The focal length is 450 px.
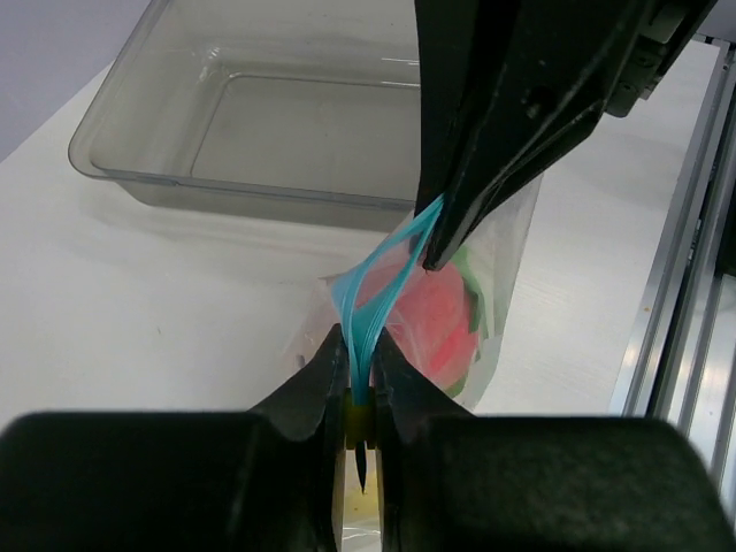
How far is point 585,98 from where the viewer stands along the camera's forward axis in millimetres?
135

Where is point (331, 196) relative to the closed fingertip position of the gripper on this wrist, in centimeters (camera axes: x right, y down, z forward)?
(-3.1, -9.2, 24.0)

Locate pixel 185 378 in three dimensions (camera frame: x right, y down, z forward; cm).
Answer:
(-16.7, 9.0, 40.5)

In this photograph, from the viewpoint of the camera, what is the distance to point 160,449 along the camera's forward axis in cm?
3.1

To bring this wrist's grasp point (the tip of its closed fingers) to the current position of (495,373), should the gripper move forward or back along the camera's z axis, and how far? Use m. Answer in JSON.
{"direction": "forward", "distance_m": 0.247}

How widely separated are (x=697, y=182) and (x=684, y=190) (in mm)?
19

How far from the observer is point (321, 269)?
1.469 feet

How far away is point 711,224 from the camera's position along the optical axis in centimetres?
45.1

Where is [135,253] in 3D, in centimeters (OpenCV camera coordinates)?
(-24.5, -2.8, 46.6)

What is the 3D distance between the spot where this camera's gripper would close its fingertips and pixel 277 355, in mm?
279

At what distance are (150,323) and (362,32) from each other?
0.42 m

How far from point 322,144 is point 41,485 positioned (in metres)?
0.52

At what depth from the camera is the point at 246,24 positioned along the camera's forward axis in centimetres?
55.3

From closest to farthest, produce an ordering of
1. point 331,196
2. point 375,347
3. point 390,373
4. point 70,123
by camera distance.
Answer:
point 390,373 → point 375,347 → point 331,196 → point 70,123

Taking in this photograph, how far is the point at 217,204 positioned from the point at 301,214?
8.8 cm

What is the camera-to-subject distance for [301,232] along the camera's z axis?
468 mm

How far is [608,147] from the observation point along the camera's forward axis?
1.636ft

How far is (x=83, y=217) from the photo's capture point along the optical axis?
487 mm

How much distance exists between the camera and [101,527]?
0.03 meters

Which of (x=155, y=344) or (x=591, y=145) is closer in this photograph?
(x=155, y=344)

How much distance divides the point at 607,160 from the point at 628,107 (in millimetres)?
394

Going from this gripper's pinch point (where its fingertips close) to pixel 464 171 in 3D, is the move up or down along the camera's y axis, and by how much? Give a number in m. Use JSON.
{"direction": "up", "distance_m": 0.052}

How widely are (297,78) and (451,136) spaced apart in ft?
1.62

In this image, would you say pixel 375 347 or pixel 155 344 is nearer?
pixel 375 347

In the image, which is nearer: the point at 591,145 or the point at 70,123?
the point at 591,145

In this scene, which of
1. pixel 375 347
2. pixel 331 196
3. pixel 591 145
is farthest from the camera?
pixel 591 145

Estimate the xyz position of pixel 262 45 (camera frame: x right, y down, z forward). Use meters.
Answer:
(-0.136, -0.299, 0.567)
